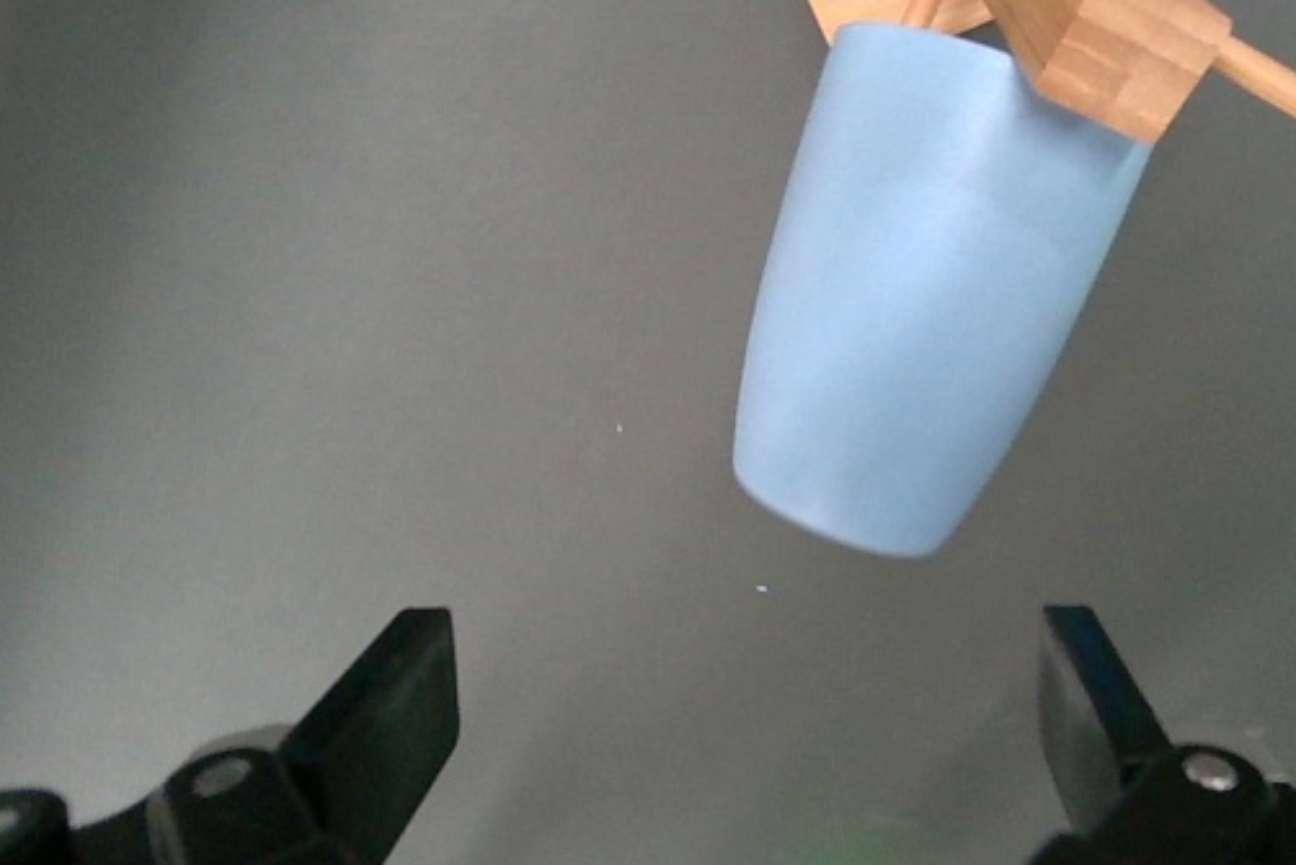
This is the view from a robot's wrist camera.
Prompt: Depth estimate for the small light-blue handleless cup, please. (in centimetres)
Response: 20.5 centimeters

Prompt: Can you estimate how wide the small light-blue handleless cup actually is, in centimetres?
Response: 7.1 centimeters

Prompt: How long is the small light-blue handleless cup at its longest point, in centimetres?
Response: 11.2 centimeters

